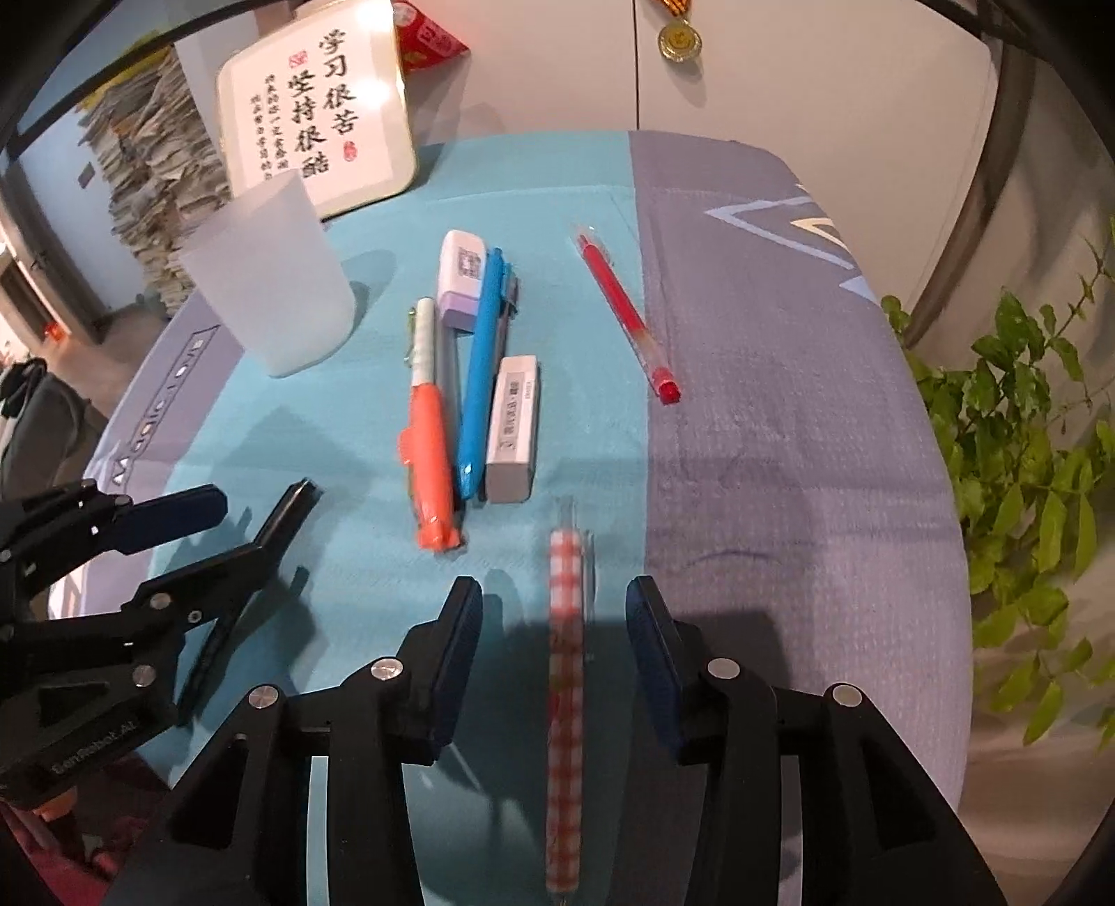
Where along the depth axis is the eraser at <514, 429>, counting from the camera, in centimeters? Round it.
15 cm
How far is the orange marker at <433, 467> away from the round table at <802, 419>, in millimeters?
147 mm
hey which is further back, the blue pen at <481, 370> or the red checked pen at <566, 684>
the blue pen
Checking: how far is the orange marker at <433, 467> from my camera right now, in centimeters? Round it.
14 cm
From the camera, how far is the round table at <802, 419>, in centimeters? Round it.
16 cm
